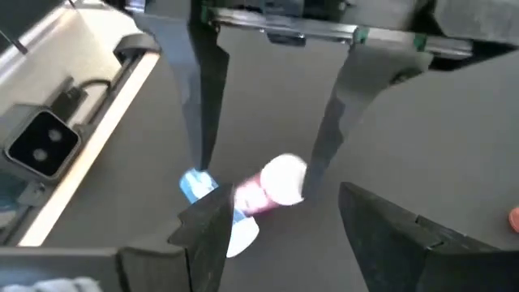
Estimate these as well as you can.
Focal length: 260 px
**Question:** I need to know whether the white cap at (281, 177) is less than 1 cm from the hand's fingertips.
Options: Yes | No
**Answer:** No

